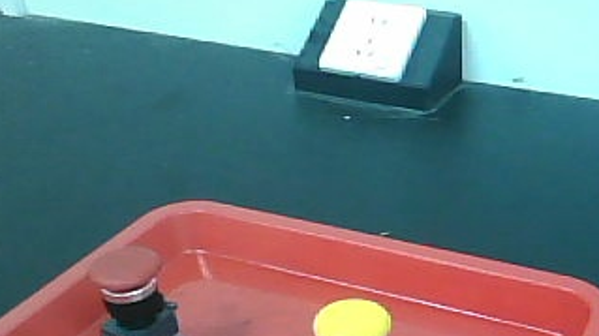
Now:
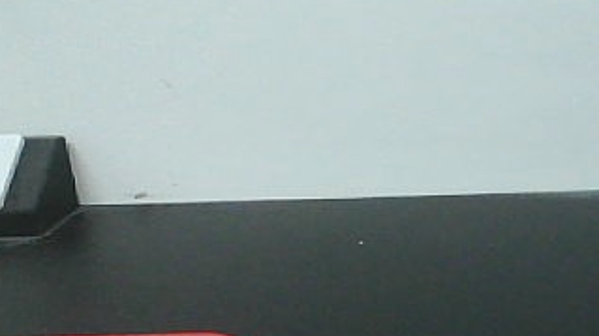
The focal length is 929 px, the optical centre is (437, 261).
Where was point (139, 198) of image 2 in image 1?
[517, 82]
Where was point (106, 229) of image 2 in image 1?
[484, 113]
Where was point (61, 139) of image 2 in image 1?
[457, 18]
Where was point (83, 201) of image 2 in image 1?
[466, 77]
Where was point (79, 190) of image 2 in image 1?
[464, 66]
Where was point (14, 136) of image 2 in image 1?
[418, 9]
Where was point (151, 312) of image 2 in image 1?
[521, 223]
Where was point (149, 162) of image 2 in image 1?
[533, 49]
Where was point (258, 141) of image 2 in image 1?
out of view
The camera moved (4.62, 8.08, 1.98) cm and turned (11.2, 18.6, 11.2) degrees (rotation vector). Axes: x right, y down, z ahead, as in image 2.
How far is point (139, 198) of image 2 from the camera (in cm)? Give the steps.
Match in image 1: (517, 82)
Lens distortion: small
Corrected for the turn = (517, 82) rotated by (-11.2, -18.6, -11.2) degrees = (194, 281)
Shift in y = 281 - 198 = 83 px
Pixels from centre = 281 - 261 = 20 px
Depth = (focal length · move down - pixels from centre · move ahead) / shift = (929 · 8.08 - 20 · 1.98) / 83 = (7506.32 - 39.6) / 83 = 7466.72 / 83 = 90.0 cm
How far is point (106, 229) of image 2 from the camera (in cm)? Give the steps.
Match in image 1: (484, 113)
Lens distortion: small
Corrected for the turn = (484, 113) rotated by (-11.2, -18.6, -11.2) degrees = (165, 318)
Shift in y = 318 - 229 = 89 px
Pixels from centre = 318 - 261 = 57 px
Depth = (focal length · move down - pixels from centre · move ahead) / shift = (929 · 8.08 - 57 · 1.98) / 89 = (7506.32 - 112.86) / 89 = 7393.46 / 89 = 83.1 cm
